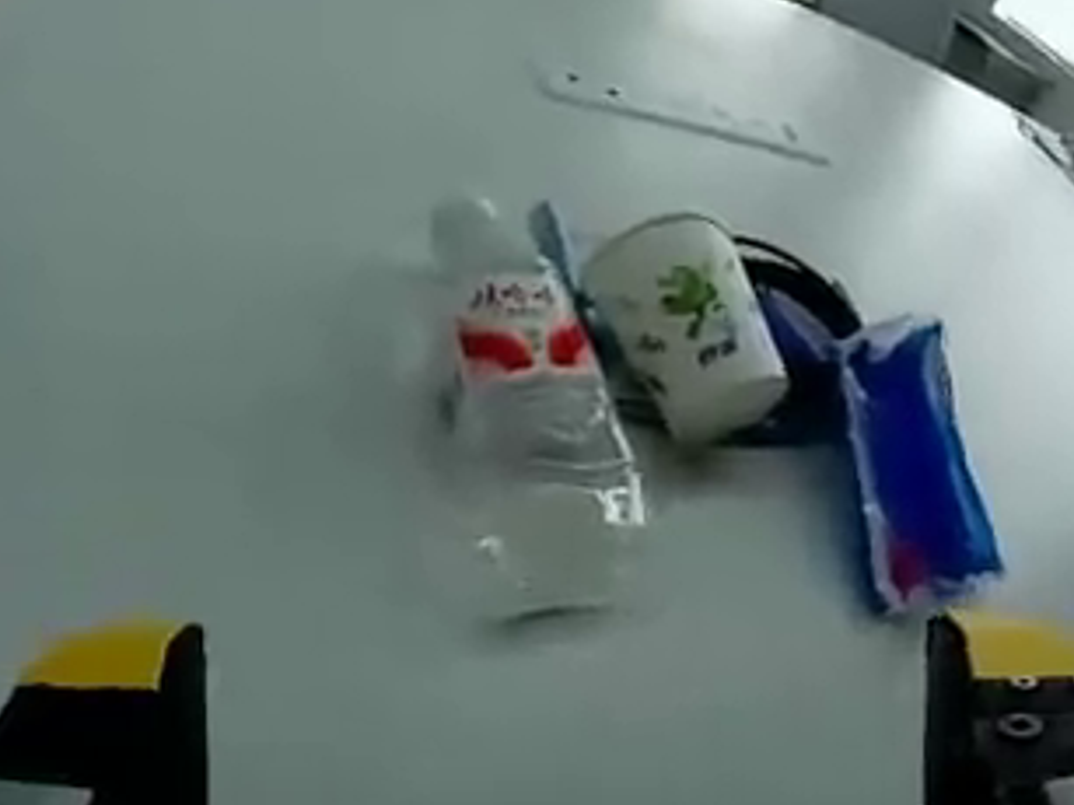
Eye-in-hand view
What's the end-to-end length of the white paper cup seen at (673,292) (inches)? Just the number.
3.7

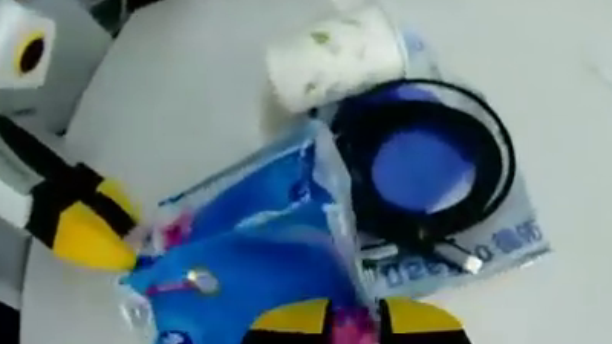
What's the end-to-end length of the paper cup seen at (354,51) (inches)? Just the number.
3.4

